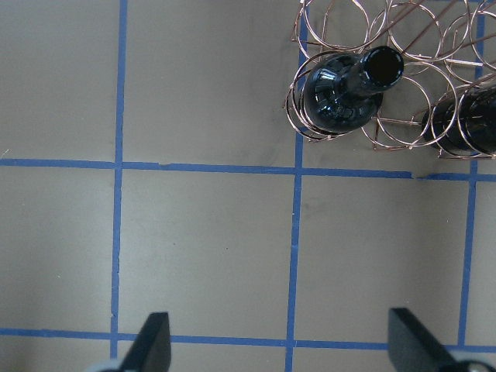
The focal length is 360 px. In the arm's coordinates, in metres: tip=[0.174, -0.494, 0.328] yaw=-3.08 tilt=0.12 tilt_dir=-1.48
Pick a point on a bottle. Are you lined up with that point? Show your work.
Bottle: at (346, 83)
Where the gripper would land: (260, 231)
Error right in the image ≈ 0.066 m
Error up in the image ≈ 0.137 m
Image right, in the arm's axes = (cos(yaw), sin(yaw)) = (cos(-3.08), sin(-3.08)) = (-0.998, -0.062)
Image up, in the arm's axes = (-sin(yaw), cos(yaw)) = (0.062, -0.998)
Move = error right × image right + error up × image up = 0.066 × (-0.998, -0.062) + 0.137 × (0.062, -0.998) = (-0.057, -0.141) m
Goal = tip + move = (0.174, -0.494) + (-0.057, -0.141) = (0.117, -0.635) m
Distance to move = √((-0.057)² + (-0.141)²) = 0.152 m
Lined up (within 0.02 m)? 0.152 ≥ 0.02, so no
